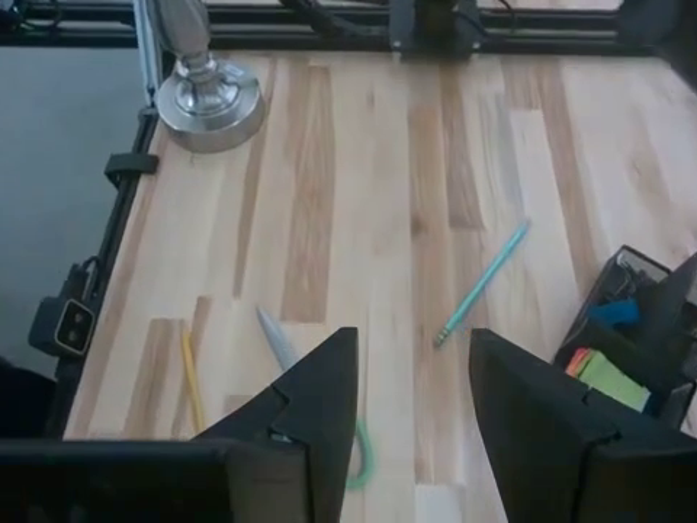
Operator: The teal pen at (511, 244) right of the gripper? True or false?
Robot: True
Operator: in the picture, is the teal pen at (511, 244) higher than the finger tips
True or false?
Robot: True
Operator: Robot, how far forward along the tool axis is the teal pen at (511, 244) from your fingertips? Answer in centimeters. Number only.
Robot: 39.9
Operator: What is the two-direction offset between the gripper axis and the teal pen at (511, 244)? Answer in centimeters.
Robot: right by 14.5, then down by 10.7
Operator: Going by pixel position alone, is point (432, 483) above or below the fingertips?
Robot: Below
